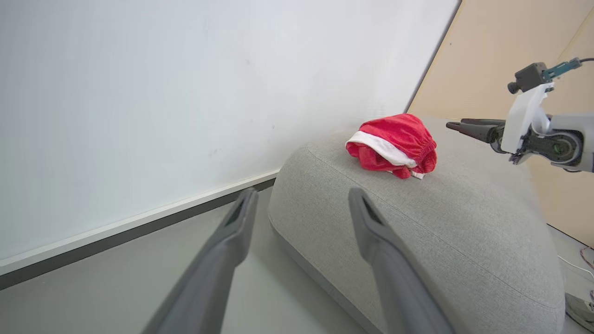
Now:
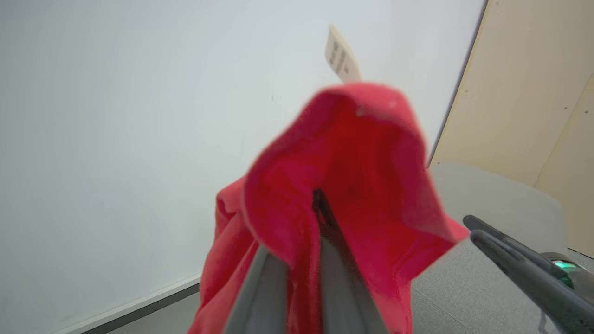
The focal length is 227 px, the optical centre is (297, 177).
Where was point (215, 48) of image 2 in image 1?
out of view
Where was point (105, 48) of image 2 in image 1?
out of view
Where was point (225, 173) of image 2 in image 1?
[179, 71]
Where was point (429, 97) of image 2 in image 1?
[419, 40]
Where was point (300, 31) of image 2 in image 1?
out of view
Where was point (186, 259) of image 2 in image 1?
[124, 188]
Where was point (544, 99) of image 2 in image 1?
[527, 58]
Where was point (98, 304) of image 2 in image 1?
out of view
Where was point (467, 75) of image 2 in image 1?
[458, 23]
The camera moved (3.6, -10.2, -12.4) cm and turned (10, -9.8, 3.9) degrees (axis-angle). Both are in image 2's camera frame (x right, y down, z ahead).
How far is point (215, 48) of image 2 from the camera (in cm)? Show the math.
Same point in image 1: out of view, so can't triangulate
Depth by eye ≈ 48.4 cm
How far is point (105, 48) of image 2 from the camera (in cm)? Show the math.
Same point in image 1: out of view, so can't triangulate
Depth by eye ≈ 37.0 cm
